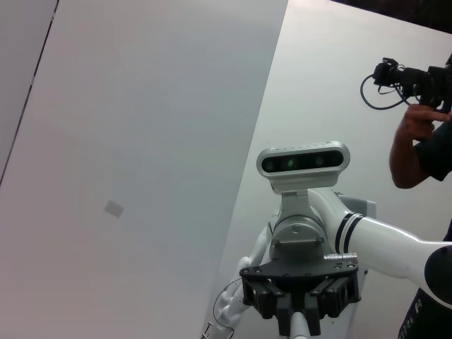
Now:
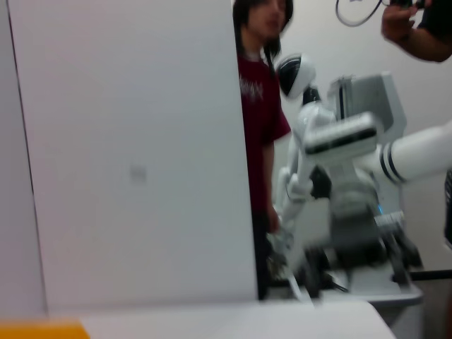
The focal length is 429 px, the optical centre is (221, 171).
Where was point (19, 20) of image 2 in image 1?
[61, 20]
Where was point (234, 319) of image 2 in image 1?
out of view
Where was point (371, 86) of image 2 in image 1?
[353, 207]
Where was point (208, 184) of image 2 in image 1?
[180, 244]
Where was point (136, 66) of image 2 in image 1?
[156, 104]
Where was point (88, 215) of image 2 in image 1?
[45, 230]
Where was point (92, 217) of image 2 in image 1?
[47, 235]
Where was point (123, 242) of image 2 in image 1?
[68, 272]
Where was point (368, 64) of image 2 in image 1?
[355, 187]
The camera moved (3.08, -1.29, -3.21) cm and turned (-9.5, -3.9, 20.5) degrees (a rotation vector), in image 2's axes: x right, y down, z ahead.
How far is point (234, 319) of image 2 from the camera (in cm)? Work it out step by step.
In image 1: out of view, so can't triangulate
Estimated depth ≈ 73.7 cm
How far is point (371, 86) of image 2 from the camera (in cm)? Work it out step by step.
In image 1: (353, 207)
Lens distortion: small
Without the rotation = (353, 207) rotated by (9.5, 3.9, -20.5) degrees = (378, 82)
Parallax in x = 378 - 371 = 7 px, too small to triangulate
Estimated depth ≈ 188.9 cm
